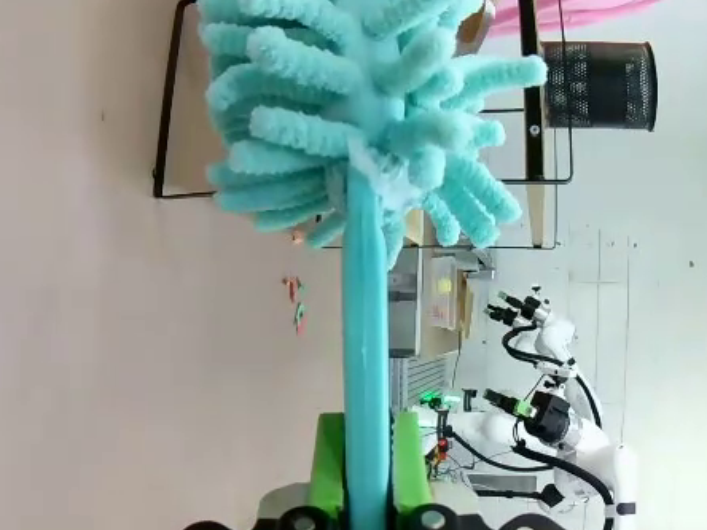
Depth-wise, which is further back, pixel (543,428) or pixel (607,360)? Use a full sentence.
From the camera's viewpoint, the farther of pixel (543,428) and pixel (607,360) is pixel (607,360).

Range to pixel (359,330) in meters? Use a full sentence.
The range from the camera to pixel (359,330) is 0.120 meters.

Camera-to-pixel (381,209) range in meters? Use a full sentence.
In this image, the depth of pixel (381,209) is roughly 0.124 meters.

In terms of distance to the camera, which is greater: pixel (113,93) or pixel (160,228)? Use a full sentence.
Between pixel (113,93) and pixel (160,228), the greater distance from the camera belongs to pixel (160,228).

